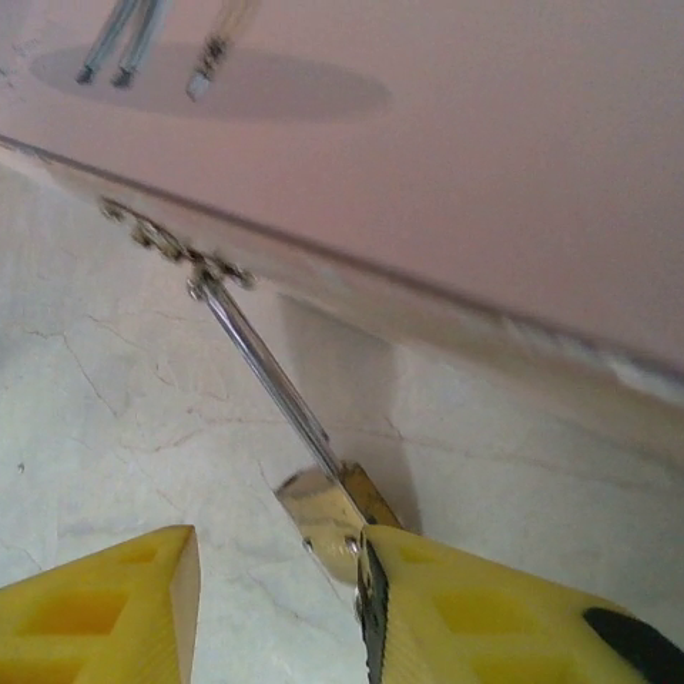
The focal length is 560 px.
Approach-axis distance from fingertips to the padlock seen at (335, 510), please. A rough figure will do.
3 centimeters.
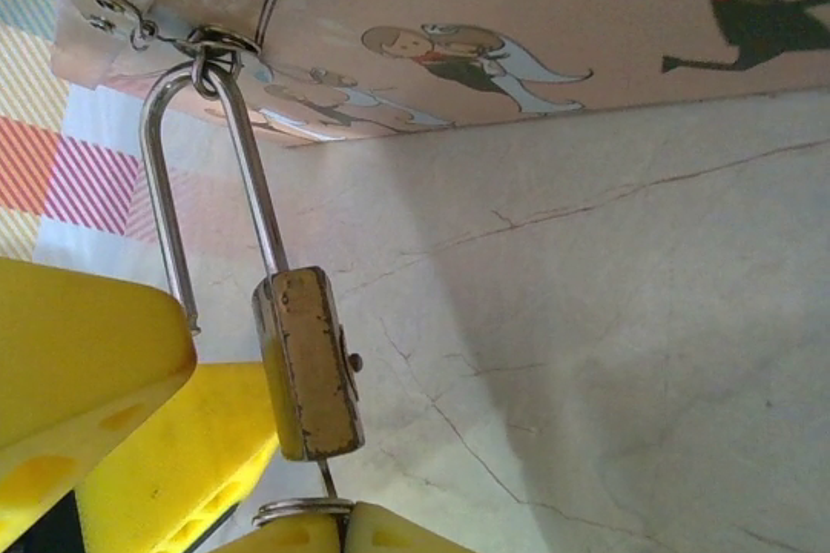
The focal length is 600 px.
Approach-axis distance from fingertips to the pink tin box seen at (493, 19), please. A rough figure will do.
2 centimeters.
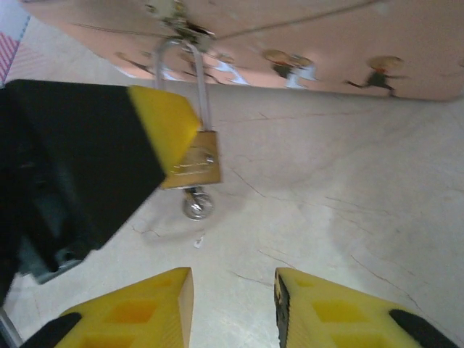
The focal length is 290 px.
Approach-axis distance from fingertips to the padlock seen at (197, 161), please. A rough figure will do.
6 centimeters.
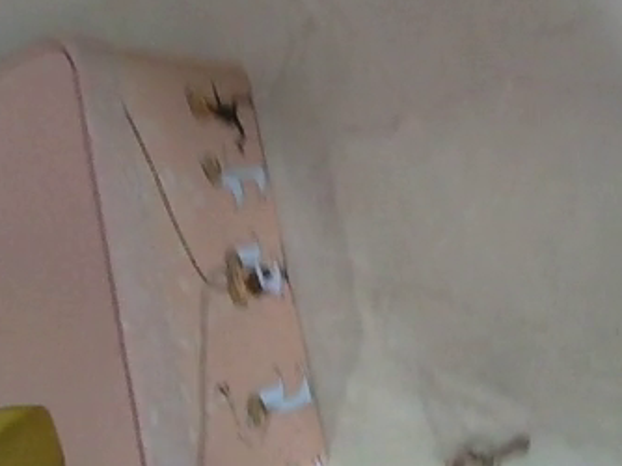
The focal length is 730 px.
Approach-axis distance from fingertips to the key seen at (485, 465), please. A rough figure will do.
12 centimeters.
